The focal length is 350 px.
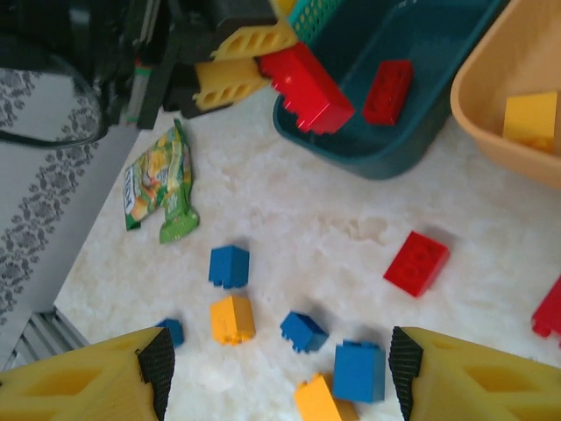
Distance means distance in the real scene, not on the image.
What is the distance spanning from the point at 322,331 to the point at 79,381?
0.271 meters

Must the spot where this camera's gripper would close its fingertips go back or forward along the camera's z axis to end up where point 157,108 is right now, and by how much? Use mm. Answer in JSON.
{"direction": "forward", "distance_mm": 85}

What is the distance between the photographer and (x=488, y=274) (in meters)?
0.266

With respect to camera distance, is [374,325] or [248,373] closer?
[374,325]

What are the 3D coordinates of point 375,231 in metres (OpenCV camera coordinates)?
(0.091, 0.017, 0.330)

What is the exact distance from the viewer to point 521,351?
0.782 feet

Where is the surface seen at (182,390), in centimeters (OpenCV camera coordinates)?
(-11.1, 19.9, 38.6)

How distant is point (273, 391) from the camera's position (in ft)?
1.075

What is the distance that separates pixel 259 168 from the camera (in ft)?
1.472

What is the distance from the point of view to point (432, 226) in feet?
0.992

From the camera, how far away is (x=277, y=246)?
15.26 inches

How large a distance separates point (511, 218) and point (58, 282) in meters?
0.742

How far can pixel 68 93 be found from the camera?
0.615m

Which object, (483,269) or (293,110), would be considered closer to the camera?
(293,110)

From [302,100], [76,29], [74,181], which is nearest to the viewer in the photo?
[76,29]

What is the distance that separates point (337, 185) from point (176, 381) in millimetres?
290

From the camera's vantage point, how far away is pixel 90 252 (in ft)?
1.988

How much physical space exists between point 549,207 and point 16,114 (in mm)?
729

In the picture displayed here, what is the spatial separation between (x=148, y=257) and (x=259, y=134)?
9.57 inches

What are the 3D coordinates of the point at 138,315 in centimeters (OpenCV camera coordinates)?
(-19.6, 14.0, 47.4)

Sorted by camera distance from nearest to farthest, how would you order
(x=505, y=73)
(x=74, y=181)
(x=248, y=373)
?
(x=505, y=73), (x=248, y=373), (x=74, y=181)

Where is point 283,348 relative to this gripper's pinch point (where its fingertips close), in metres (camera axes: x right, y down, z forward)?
(0.002, 0.097, 0.245)

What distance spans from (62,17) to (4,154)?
1.869ft

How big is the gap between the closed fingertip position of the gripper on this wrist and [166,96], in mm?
144

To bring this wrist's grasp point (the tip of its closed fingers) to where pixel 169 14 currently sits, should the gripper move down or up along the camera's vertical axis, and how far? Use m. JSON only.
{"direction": "up", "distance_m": 0.119}

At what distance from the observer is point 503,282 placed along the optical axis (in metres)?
0.258

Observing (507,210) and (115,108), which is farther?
(507,210)
